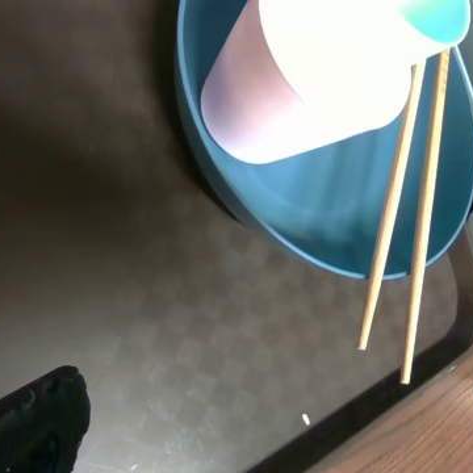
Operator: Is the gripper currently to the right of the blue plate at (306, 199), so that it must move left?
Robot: No
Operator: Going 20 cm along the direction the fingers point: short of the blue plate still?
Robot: No
